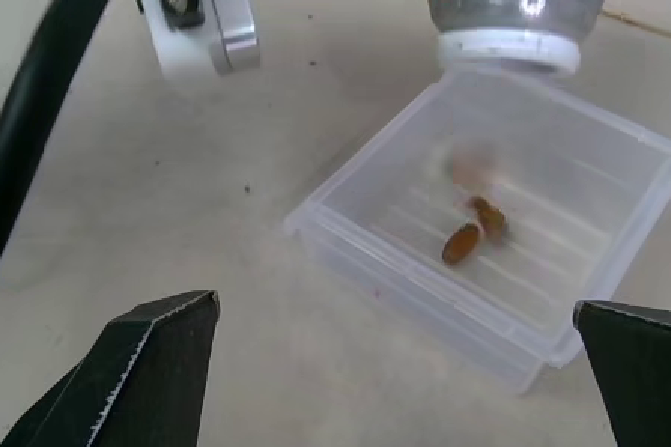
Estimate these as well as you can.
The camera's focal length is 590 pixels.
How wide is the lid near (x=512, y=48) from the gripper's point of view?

roughly 0.012 m

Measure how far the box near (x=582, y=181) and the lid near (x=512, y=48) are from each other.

Around 0.092 m.

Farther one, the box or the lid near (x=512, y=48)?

The box is farther.

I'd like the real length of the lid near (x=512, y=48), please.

close to 0.041 m

